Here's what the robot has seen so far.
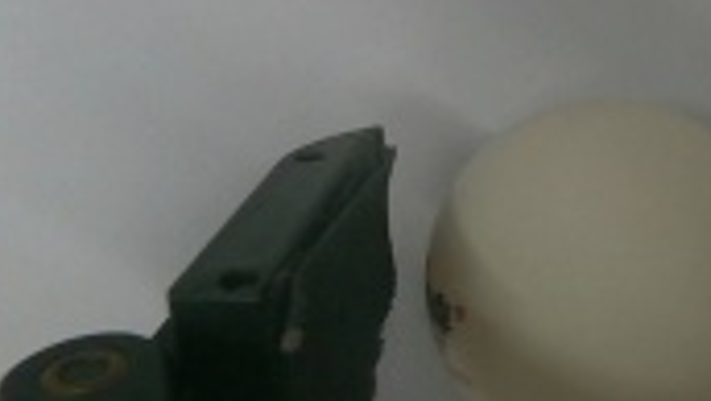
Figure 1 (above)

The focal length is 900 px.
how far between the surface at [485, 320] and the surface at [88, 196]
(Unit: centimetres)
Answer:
5.8 cm
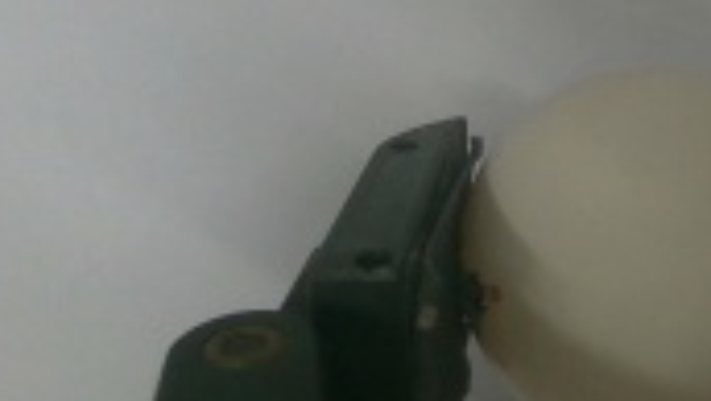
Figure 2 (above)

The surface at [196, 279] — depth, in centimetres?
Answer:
12.9 cm
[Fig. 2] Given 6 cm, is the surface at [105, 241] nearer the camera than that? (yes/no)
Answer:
no
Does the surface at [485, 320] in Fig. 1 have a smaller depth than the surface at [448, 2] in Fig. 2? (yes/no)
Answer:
yes
